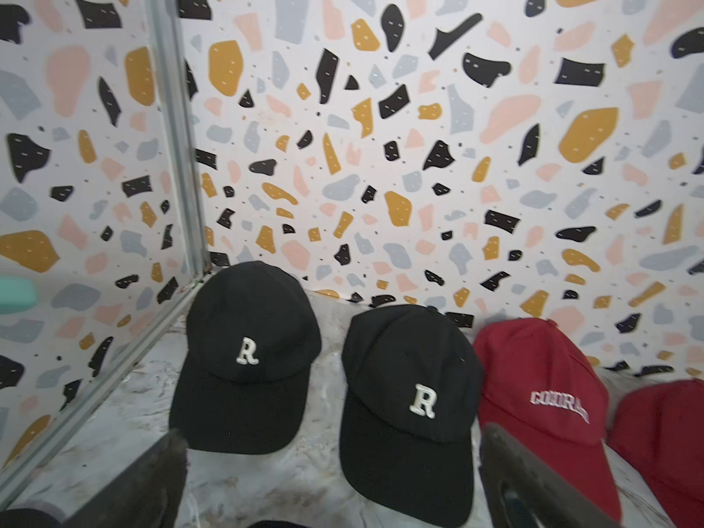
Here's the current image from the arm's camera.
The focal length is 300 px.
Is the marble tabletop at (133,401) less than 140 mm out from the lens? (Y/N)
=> N
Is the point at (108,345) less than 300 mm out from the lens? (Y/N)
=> N
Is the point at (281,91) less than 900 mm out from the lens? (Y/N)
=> Y
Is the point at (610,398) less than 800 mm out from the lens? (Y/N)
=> Y
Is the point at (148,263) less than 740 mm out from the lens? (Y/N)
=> Y
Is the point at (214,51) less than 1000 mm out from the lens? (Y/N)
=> Y
